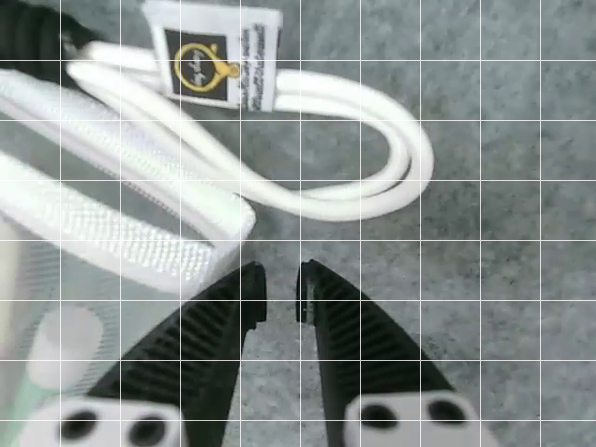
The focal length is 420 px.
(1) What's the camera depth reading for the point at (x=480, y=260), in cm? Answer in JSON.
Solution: {"answer_cm": 14.1}
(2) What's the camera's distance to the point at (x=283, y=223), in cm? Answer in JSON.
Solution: {"answer_cm": 13.8}
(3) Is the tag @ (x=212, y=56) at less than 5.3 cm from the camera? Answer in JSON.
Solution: {"answer": false}
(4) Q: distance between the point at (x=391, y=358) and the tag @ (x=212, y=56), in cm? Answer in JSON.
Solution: {"answer_cm": 8.2}
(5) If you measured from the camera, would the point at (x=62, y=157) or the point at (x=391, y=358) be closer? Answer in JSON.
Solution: {"answer": "point at (x=391, y=358)"}
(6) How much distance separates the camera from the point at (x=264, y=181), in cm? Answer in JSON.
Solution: {"answer_cm": 12.9}
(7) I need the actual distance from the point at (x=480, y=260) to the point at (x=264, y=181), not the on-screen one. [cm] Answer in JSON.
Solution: {"answer_cm": 7.6}
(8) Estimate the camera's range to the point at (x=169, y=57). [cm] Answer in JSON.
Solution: {"answer_cm": 10.5}
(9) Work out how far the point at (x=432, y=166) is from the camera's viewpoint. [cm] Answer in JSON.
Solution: {"answer_cm": 12.6}
